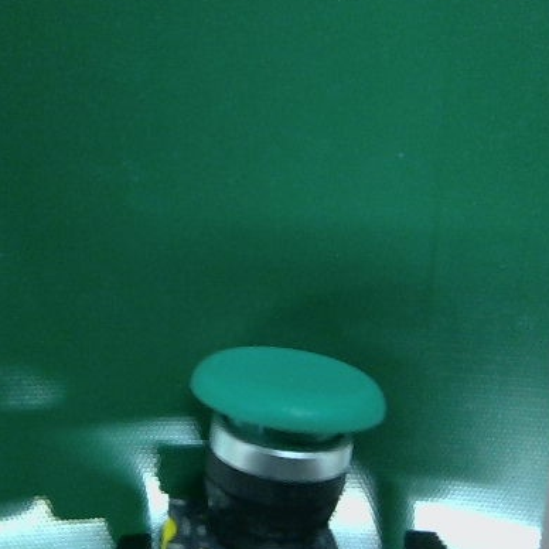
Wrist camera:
[request] What is the true length of the green-capped button, not its size in pixels (millimeters)? A rough figure will do. Say it as you would aloud.
[reply] forty-one millimetres
